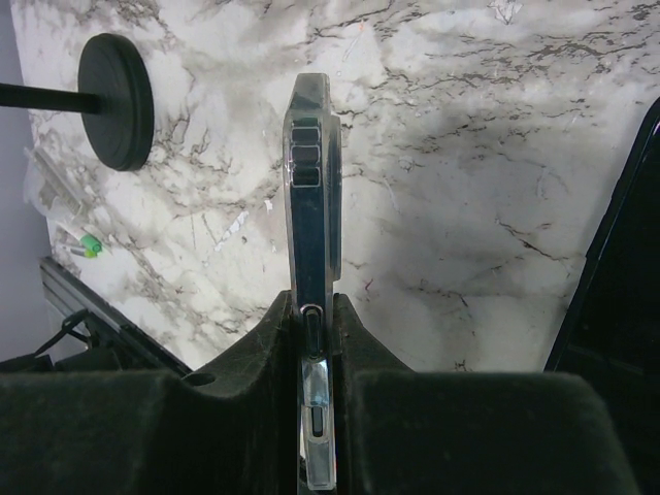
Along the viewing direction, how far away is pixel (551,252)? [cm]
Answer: 15.3
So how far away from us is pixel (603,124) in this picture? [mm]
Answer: 134
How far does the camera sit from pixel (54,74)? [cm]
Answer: 44.5
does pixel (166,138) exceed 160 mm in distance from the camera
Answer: yes
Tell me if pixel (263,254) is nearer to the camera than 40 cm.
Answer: yes
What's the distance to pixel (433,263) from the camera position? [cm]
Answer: 18.7
